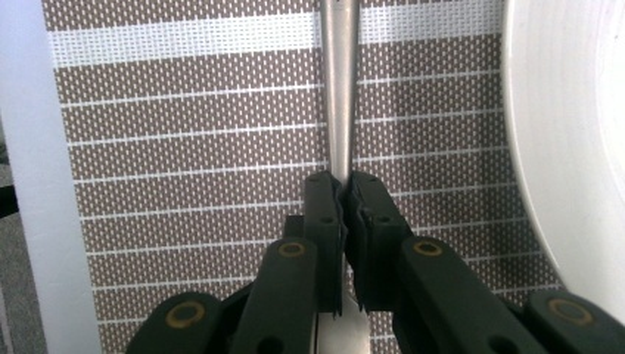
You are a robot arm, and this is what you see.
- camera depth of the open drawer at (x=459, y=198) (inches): Can't see any open drawer
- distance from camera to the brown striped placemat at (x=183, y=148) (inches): 4.2
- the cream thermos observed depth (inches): Not in view
